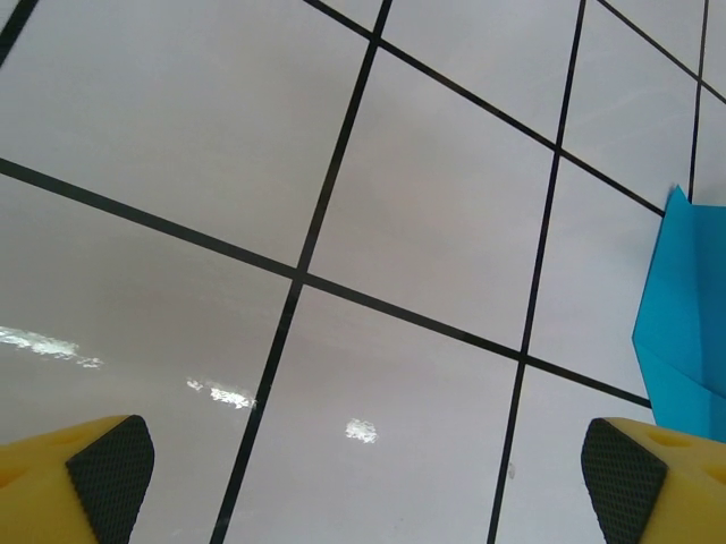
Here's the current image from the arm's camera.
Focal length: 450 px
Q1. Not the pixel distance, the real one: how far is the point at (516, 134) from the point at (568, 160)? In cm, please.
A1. ~3.3 cm

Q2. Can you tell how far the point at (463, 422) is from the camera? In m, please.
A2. The depth is 0.168 m.

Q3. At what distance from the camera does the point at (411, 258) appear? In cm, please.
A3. 16.8 cm or so.

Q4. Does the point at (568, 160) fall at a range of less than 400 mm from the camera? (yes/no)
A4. yes

